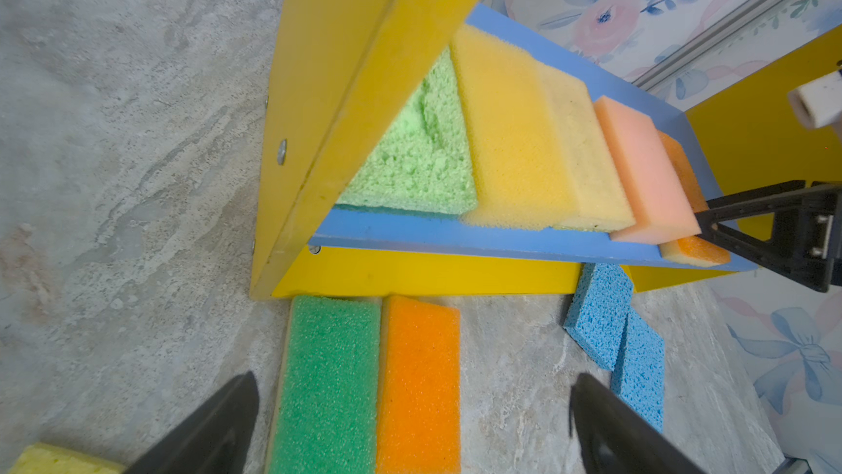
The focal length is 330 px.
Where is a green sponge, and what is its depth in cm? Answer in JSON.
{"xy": [321, 442], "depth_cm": 21.1}
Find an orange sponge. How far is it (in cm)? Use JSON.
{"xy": [419, 357], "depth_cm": 26.4}
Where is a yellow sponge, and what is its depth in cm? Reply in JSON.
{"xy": [49, 466], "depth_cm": 15.7}
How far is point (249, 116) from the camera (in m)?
0.288
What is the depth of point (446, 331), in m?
0.284
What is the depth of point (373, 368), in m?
0.243
